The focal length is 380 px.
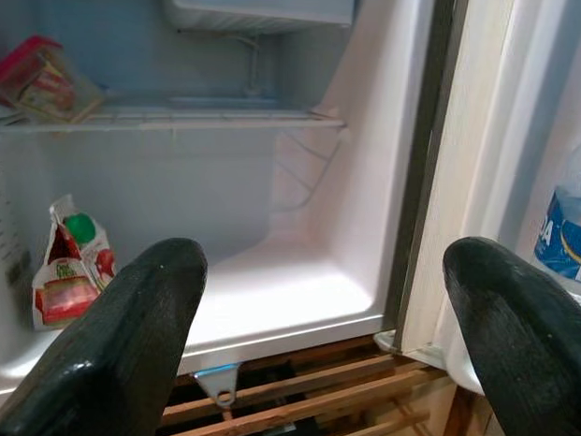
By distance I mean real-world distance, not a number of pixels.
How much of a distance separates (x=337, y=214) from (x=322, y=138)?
0.097 m

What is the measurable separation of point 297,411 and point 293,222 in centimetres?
27.9

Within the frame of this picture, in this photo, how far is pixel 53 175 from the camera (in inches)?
16.44

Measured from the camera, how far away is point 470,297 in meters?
0.086

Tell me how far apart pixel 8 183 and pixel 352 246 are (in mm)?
344

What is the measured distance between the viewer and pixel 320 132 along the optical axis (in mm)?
471

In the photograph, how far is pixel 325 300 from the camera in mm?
412

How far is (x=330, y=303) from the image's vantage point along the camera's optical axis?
0.408m

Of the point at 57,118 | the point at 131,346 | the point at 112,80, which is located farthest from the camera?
the point at 112,80

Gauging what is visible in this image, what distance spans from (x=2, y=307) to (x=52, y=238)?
66 millimetres

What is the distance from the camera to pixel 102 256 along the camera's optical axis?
36.3 centimetres

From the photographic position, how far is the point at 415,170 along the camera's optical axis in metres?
0.339

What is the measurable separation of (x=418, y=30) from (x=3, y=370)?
425mm

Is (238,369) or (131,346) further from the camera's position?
(238,369)

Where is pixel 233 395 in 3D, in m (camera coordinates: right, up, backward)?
(-0.050, -0.156, -0.333)

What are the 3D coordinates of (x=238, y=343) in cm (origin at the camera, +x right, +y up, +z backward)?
(-4.8, -11.7, -35.2)

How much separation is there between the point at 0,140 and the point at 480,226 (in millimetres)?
394

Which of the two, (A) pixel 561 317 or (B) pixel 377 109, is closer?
(A) pixel 561 317

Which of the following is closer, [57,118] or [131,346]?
[131,346]

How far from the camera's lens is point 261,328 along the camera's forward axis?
37.0cm

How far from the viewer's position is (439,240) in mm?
320

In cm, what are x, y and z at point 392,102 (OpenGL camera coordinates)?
(9.4, 10.6, -34.7)

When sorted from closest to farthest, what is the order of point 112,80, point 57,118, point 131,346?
point 131,346 < point 57,118 < point 112,80
